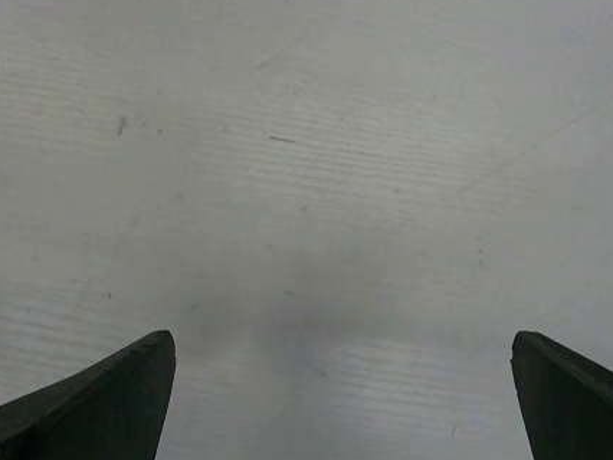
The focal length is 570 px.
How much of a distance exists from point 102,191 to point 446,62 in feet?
0.490

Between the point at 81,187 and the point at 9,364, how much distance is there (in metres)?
0.076

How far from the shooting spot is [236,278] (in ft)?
0.767

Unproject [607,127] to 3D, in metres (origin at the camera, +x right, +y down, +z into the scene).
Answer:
(0.131, -0.045, 0.238)

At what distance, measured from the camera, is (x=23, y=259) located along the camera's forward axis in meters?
0.231

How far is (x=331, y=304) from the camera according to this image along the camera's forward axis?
23.5 cm

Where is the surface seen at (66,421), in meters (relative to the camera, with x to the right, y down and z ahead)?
(-0.039, 0.031, 0.094)

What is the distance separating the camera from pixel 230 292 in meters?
0.234

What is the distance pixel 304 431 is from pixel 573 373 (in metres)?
0.152

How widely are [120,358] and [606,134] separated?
0.217 m

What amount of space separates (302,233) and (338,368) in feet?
0.193

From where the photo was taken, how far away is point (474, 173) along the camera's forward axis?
23.7cm

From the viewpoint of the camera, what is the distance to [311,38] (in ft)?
0.768

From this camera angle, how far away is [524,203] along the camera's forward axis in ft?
0.779

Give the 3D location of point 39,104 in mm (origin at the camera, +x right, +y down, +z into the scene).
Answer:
(-103, -49, 231)

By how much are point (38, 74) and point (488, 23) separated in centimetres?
18.2

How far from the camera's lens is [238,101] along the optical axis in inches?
9.19

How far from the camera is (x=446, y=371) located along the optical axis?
0.777 feet
